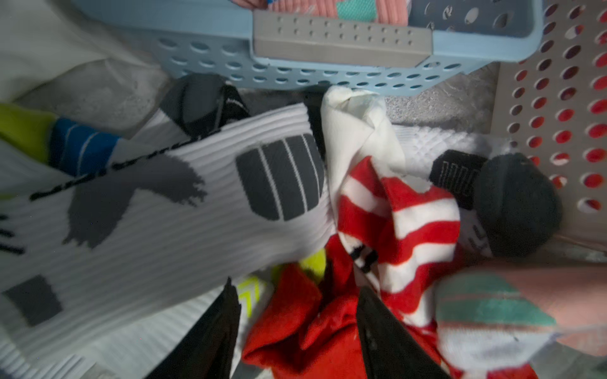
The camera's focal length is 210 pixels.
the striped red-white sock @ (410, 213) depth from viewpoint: 121 millimetres
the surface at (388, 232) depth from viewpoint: 128 millimetres
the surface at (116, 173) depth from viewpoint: 104 millimetres
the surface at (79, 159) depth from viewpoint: 123 millimetres
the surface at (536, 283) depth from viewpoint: 109 millimetres
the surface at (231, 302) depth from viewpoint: 87 millimetres
